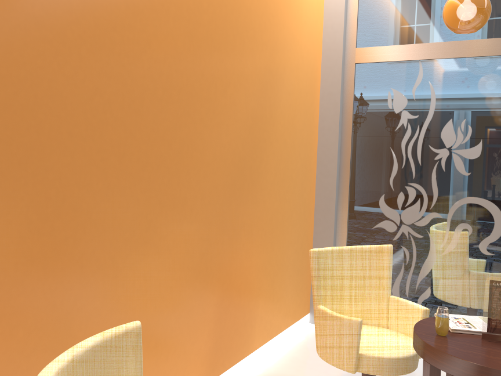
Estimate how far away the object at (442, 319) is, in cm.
274.5
